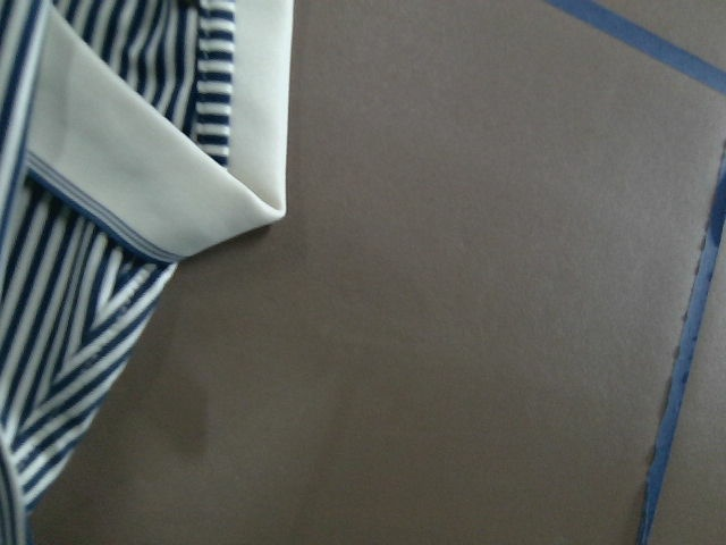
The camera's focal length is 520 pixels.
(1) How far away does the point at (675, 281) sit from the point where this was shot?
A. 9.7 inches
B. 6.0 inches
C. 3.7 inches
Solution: A. 9.7 inches
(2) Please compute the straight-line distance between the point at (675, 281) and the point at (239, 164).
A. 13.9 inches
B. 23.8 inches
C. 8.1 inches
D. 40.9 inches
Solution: C. 8.1 inches
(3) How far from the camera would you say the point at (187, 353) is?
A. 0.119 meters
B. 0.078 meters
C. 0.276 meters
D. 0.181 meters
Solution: D. 0.181 meters
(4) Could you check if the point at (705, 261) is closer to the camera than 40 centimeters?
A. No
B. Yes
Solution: B. Yes
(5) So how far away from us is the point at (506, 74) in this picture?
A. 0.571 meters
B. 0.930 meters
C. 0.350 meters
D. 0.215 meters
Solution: D. 0.215 meters
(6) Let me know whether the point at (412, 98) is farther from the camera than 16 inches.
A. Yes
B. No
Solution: B. No
